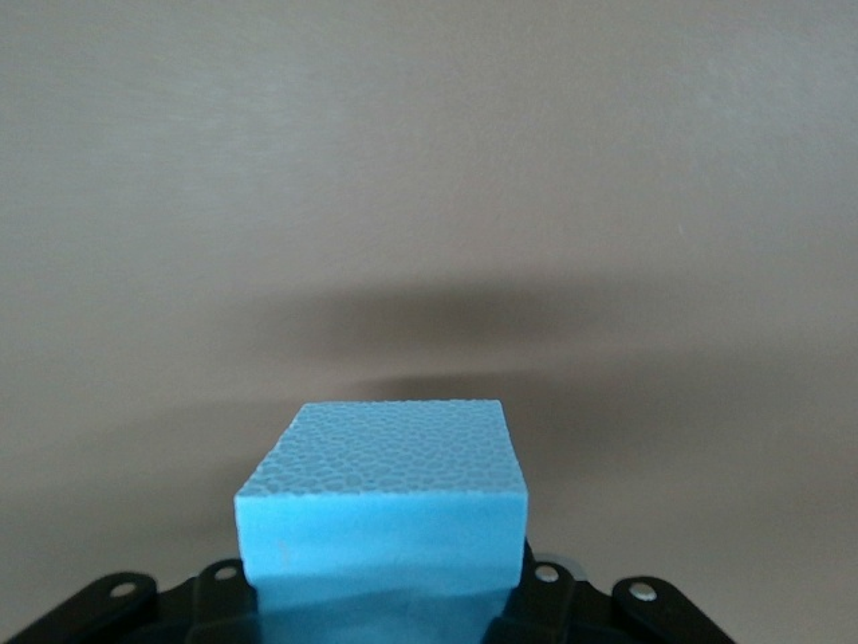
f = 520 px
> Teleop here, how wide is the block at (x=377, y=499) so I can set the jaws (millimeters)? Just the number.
57
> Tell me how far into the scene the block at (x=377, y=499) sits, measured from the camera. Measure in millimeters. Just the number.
101
